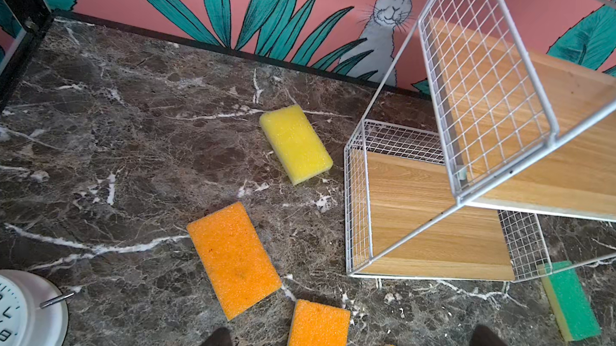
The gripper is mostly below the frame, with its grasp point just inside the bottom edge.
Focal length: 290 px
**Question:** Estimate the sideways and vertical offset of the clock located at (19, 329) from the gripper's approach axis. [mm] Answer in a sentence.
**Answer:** Aligning the claw with the clock located at (19, 329) in gripper coordinates takes 273 mm to the left and 124 mm down.

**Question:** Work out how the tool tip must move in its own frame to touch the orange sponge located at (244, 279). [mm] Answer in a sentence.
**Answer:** It's 124 mm to the left, 166 mm down and 191 mm forward in the gripper's frame.

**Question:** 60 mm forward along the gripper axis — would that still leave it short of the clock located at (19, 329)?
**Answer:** yes

